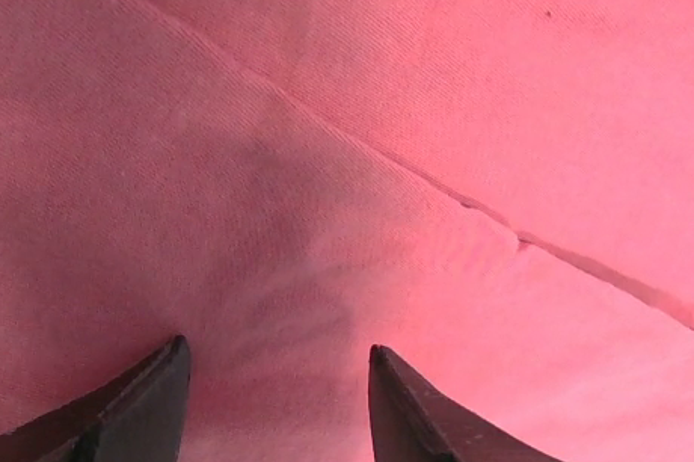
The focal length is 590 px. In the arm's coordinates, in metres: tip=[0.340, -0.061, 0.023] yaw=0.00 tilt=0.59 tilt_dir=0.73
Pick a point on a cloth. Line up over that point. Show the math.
Cloth: at (480, 147)
Going straight down, the gripper lands at: (256, 331)
Error right in the picture ≈ 0.066 m
Error up in the picture ≈ 0.043 m
Picture right, in the arm's axes = (cos(yaw), sin(yaw)) = (cos(0.00), sin(0.00)) = (1.000, 0.000)
Picture up, in the arm's axes = (-sin(yaw), cos(yaw)) = (0.000, 1.000)
Move = error right × picture right + error up × picture up = 0.066 × (1.000, 0.000) + 0.043 × (0.000, 1.000) = (0.066, 0.043) m
New position = tip + move = (0.340, -0.061) + (0.066, 0.043) = (0.406, -0.018) m
Length of the move = √(0.066² + 0.043²) = 0.079 m
Already lined up (within 0.02 m)? 0.079 ≥ 0.02, so no
